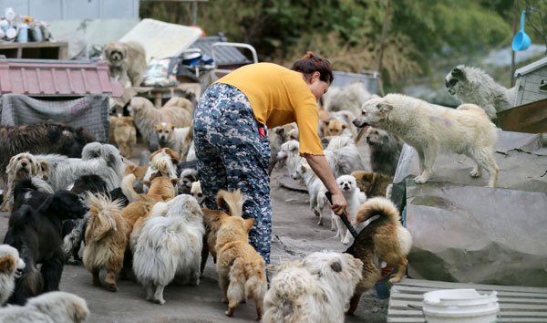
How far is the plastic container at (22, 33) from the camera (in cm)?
1091.8
